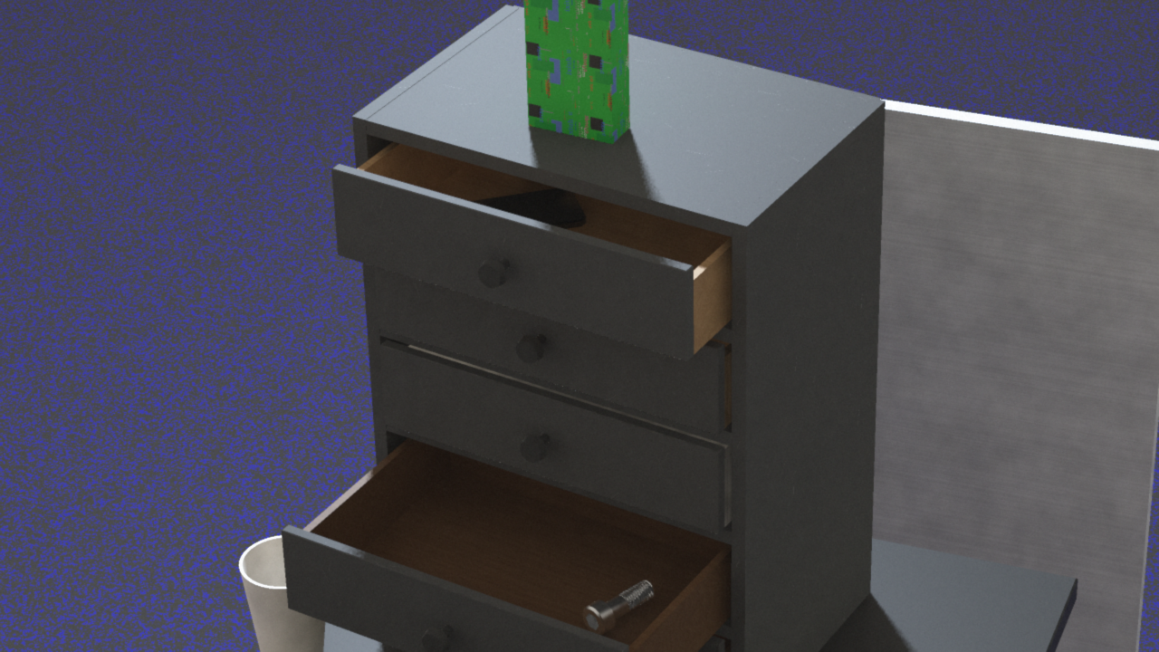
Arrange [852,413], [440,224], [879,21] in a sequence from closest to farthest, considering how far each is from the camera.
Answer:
1. [440,224]
2. [852,413]
3. [879,21]

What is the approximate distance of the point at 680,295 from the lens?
2825 millimetres

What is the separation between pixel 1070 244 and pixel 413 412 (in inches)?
32.78

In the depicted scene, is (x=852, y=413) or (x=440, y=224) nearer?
(x=440, y=224)

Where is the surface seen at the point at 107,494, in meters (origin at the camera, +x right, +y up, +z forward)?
(-0.762, -0.272, 5.144)

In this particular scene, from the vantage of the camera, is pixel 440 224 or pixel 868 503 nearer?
pixel 440 224

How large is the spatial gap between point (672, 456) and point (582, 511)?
0.854 ft

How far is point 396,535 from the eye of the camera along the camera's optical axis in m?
3.221

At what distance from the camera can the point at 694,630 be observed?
3.032 metres

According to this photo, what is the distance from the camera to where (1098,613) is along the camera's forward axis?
379.9 cm

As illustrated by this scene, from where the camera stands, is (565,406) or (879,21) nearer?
(565,406)

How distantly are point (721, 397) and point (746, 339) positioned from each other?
0.071 metres

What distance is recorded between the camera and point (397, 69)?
6.390 m

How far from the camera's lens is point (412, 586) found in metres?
3.011

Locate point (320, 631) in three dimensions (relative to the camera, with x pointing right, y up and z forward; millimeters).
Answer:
(-263, -311, 3243)

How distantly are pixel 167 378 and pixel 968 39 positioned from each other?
6.290 feet

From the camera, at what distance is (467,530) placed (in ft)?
10.584

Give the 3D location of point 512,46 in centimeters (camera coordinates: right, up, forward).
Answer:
(-6.6, 27.6, 314.9)

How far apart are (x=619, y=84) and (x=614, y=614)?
1.687 feet

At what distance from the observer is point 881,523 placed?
12.620 feet

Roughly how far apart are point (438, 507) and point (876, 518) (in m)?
0.771

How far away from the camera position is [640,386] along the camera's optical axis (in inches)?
117.38

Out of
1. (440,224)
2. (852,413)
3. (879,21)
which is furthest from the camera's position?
(879,21)
